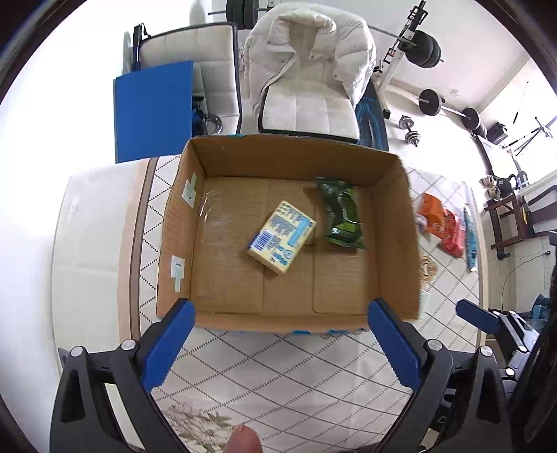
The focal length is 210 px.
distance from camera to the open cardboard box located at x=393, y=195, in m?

Approx. 0.316 meters.

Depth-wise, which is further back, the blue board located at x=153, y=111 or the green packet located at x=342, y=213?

The blue board.

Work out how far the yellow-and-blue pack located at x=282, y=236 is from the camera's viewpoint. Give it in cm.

Approx. 30.9 centimeters.

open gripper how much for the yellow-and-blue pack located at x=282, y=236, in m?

Approx. 0.063 meters.

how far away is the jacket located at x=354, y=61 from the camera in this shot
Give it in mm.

Approx. 679 millimeters.

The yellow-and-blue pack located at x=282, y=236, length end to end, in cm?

Approx. 9.7 centimeters.

